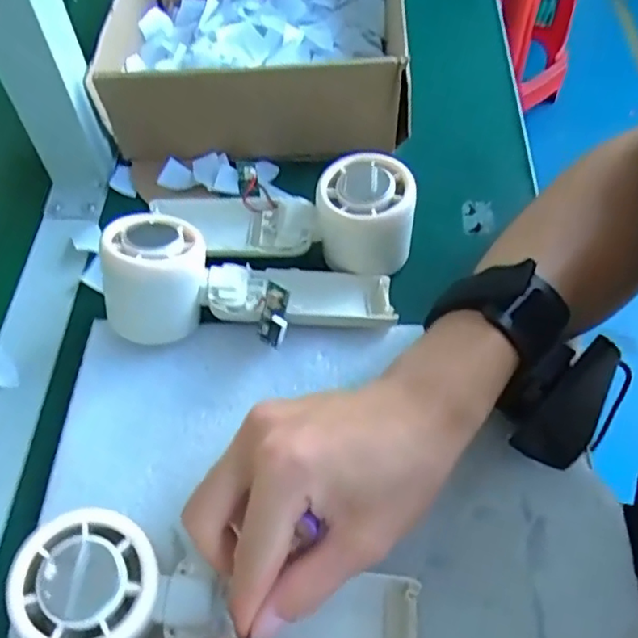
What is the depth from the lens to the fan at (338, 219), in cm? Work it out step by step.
Opposite edges: (150, 204), (412, 235)
True span across the view: about 16.1 cm
Span in pixels = sqrt((412 - 150)^2 + (235 - 204)^2) = 264 px
Focal length: about 600 px
Distance = focal length * true span / span in pixels = 600 * 16.1 / 264 = 36.6 cm
